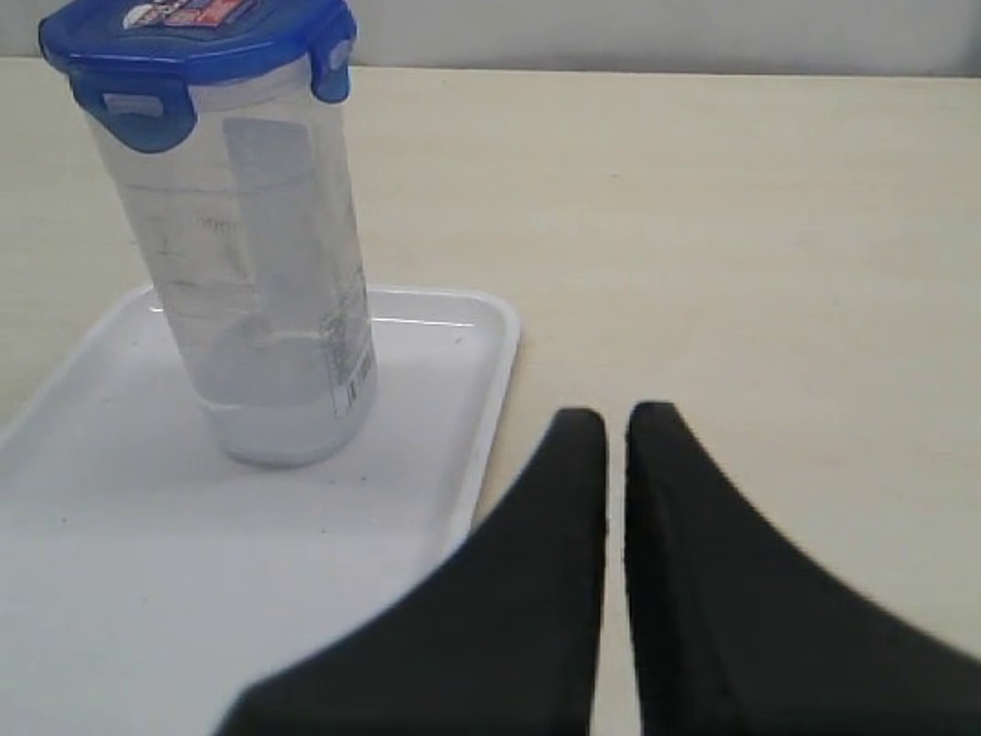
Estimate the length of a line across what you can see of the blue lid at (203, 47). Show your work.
True span ≈ 8.2 cm
Edges: (72, 84), (347, 7)
Span in the image = √((347 - 72)² + (84 - 7)²) = 286 px
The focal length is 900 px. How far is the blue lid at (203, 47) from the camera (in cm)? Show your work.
Depth = focal length × true span / span in the image = 900 × 8.2 / 286 = 25.8 cm
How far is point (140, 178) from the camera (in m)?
0.272
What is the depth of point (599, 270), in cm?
48.4
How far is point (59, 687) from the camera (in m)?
0.288
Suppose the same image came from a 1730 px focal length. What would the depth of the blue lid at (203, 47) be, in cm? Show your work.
Depth = focal length × true span / span in the image = 1730 × 8.2 / 286 = 49.6 cm
